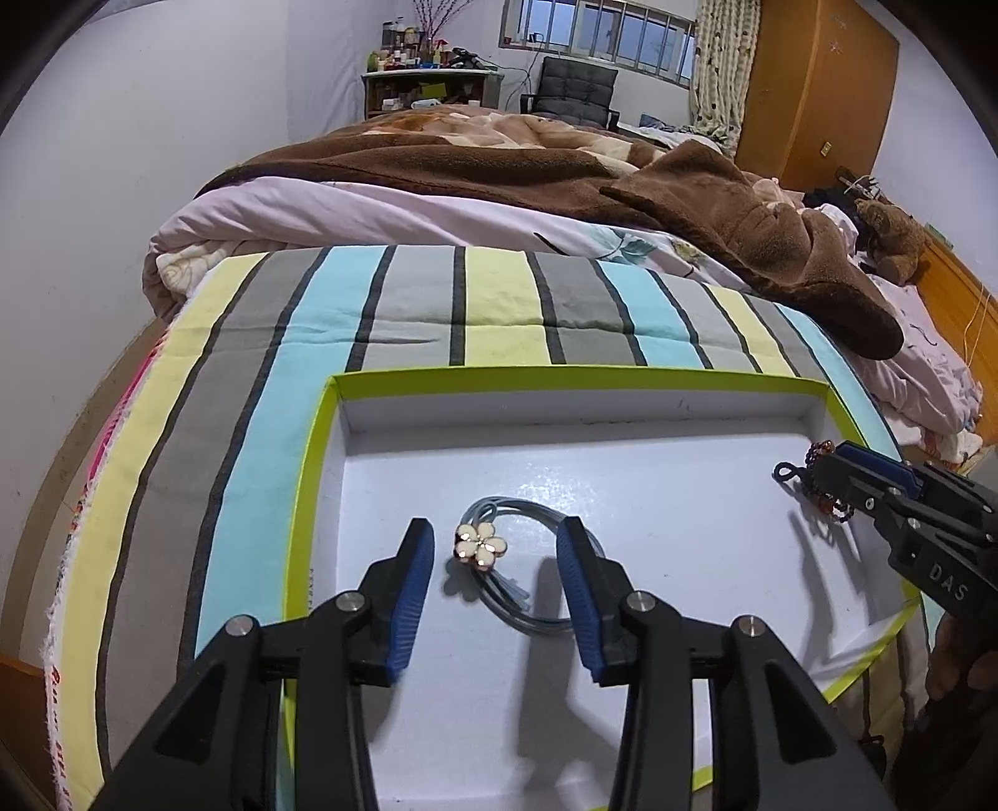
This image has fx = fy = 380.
### Depth reading at the tray, in centimetres?
16.2 cm

### What's the camera's distance to the flower charm, in centimetres?
11.6 cm

### For this image, determine the depth of the striped cloth. Report lengths in centimetres.
12.1 cm

### How wide should I open the fingers to get around the flower charm, in centimetres?
1.6 cm

